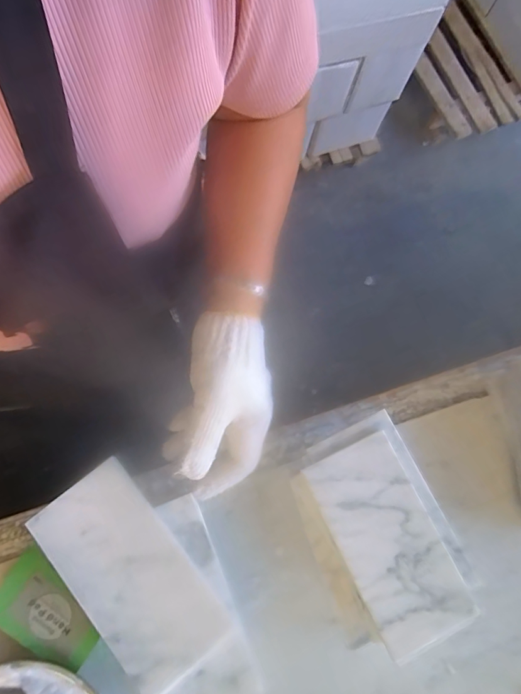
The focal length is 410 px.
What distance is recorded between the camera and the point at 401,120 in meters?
1.254

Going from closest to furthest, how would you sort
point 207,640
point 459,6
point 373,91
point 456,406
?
1. point 207,640
2. point 456,406
3. point 373,91
4. point 459,6

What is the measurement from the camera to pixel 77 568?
276mm

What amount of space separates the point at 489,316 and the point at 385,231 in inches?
16.16

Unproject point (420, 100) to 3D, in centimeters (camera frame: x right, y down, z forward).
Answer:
(45.3, -69.8, 122.5)

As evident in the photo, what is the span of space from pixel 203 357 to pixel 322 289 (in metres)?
1.121

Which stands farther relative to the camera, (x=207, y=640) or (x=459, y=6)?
(x=459, y=6)

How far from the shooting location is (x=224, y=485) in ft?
1.022

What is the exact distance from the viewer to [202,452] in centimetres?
28.8

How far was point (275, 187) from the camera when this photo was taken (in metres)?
0.337

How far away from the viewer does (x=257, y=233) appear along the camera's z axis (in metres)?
0.334

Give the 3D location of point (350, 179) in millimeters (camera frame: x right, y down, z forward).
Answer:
(280, -524, 1335)

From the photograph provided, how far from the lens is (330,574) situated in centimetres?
33.6

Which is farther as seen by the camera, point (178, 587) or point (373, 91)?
point (373, 91)

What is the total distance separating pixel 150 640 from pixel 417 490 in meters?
0.225

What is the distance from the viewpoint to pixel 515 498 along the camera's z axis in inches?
15.66

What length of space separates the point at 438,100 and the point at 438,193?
0.242 meters

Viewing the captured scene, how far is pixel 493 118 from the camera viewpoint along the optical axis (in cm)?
114.9

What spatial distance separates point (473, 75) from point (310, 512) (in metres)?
1.278

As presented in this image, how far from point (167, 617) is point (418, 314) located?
1.253m

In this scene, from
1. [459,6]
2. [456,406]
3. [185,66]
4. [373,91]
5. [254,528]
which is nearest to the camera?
[185,66]

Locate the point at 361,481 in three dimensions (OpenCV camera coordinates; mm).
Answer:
(79, 107, 323)

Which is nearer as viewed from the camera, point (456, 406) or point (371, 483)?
point (371, 483)
